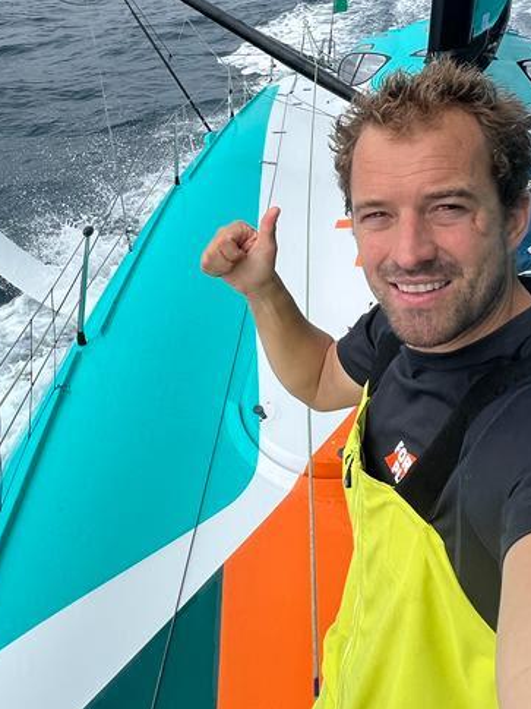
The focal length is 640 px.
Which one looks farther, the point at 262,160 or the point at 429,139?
the point at 262,160

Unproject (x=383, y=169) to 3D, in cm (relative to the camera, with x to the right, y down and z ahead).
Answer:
(21, -33, 108)

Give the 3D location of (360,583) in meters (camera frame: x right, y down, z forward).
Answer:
(0.16, 0.37, 1.23)

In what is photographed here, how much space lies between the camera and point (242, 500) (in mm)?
2741

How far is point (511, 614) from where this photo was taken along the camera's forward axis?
747 millimetres

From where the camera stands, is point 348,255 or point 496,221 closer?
point 496,221

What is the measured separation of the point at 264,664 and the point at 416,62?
611cm

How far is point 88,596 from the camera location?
2.38 metres

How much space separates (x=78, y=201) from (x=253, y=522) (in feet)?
18.9

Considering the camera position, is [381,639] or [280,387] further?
[280,387]

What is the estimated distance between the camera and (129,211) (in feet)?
22.6

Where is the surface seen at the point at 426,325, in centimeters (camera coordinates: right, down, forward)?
(26, -6, 105)

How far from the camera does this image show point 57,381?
3315 millimetres

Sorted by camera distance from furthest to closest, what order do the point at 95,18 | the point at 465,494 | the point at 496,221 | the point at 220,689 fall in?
the point at 95,18, the point at 220,689, the point at 496,221, the point at 465,494

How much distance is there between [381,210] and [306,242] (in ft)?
9.80

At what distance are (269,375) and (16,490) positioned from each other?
120cm

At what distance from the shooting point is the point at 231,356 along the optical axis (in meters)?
3.41

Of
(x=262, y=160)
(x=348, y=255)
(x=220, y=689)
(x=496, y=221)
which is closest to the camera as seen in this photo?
(x=496, y=221)

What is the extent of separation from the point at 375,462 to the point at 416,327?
0.96ft

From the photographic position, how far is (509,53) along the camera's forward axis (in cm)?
593

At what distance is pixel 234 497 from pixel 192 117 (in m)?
8.11

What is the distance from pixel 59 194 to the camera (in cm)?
768

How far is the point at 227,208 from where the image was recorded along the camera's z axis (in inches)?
175
